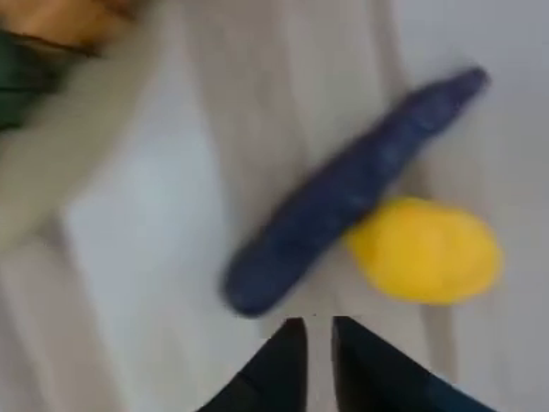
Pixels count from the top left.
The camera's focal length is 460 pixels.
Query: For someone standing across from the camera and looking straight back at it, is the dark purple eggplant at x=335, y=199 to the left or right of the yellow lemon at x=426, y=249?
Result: Right.
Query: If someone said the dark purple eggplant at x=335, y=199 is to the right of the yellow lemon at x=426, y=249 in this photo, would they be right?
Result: No.
